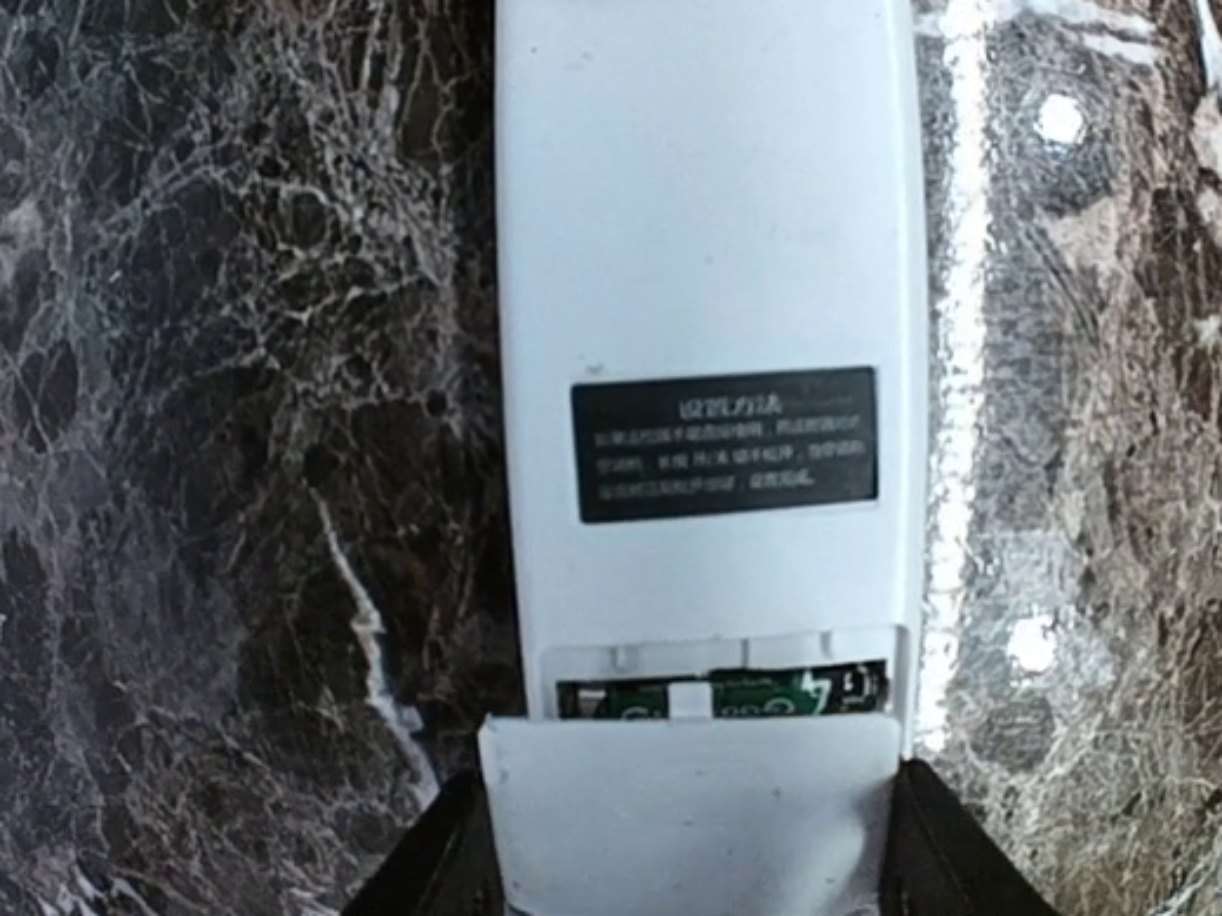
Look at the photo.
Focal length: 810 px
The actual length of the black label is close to four centimetres.
